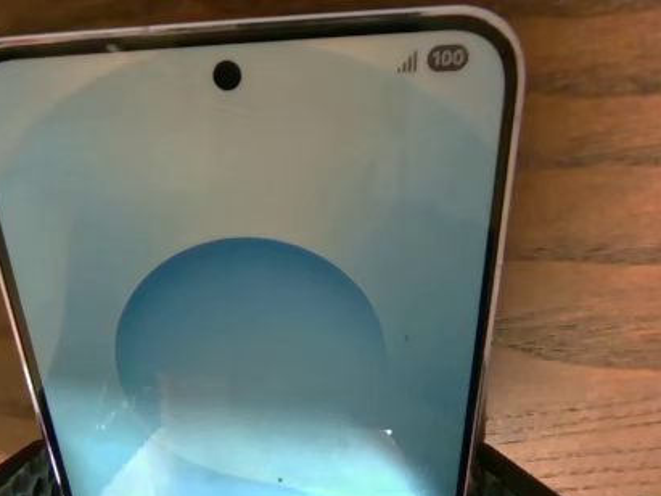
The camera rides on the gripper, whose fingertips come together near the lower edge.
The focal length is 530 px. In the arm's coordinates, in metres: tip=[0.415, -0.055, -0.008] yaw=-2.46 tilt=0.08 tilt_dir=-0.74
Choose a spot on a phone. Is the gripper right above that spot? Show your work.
Phone: pixel (242, 174)
Spot straight below the gripper: (249, 476)
Offset right in the image ≈ -0.001 m
Offset up in the image ≈ 0.055 m
Image right, in the arm's axes = (cos(yaw), sin(yaw)) = (cos(-2.46), sin(-2.46)) = (-0.777, -0.630)
Image up, in the arm's axes = (-sin(yaw), cos(yaw)) = (0.630, -0.777)
Move = offset right × image right + offset up × image up = -0.001 × (-0.777, -0.630) + 0.055 × (0.630, -0.777) = (0.035, -0.042) m
New position = tip + move = (0.415, -0.055) + (0.035, -0.042) = (0.450, -0.097) m
Distance to move = √(0.035² + (-0.042)²) = 0.055 m
Lined up (within 0.02 m)? 0.055 ≥ 0.02, so no
